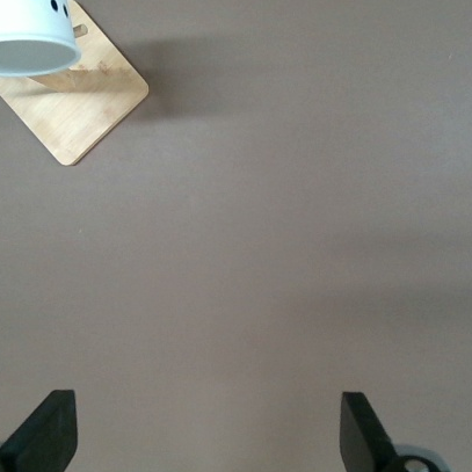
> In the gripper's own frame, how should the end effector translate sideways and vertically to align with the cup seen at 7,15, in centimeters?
left by 15.2 / up by 21.1
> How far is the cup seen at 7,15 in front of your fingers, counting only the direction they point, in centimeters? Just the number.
16.8
